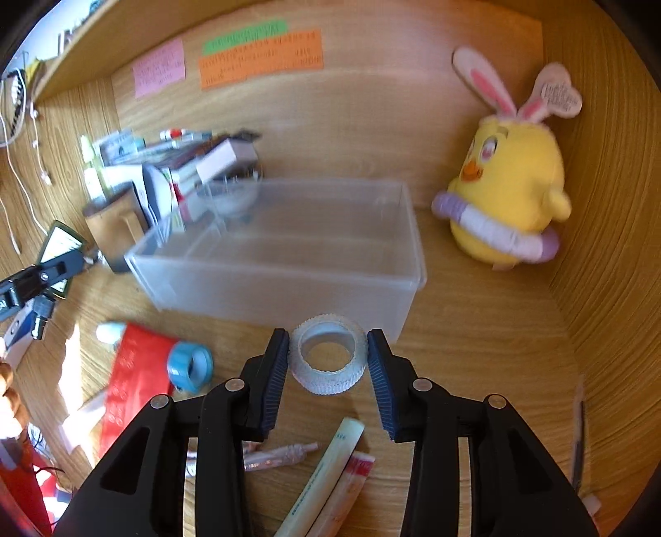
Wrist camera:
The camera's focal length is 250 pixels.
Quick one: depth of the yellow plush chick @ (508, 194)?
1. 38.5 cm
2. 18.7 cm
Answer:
2.
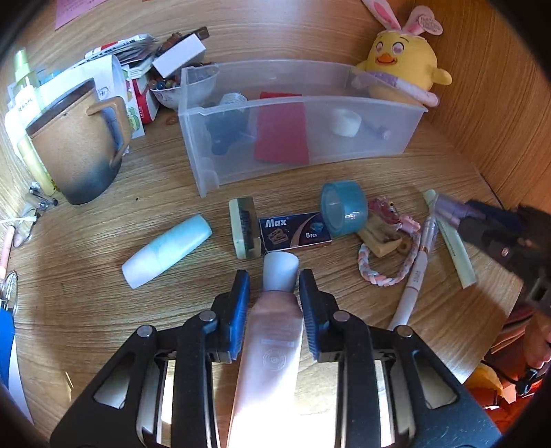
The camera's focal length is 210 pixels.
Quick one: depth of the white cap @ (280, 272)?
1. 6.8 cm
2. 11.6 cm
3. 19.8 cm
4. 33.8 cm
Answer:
2.
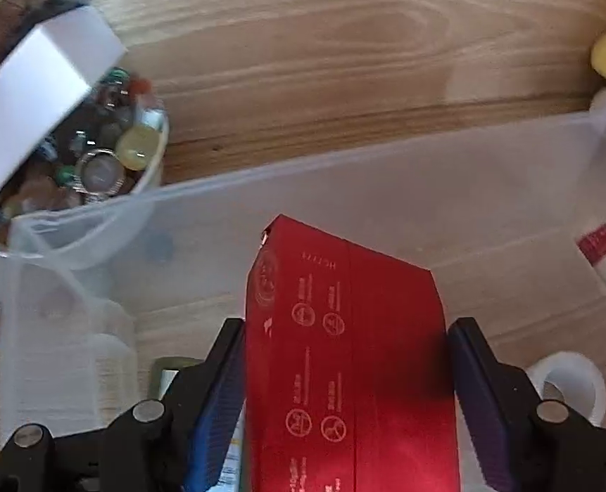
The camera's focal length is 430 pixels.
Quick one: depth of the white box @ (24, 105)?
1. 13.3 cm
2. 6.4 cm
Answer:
1.
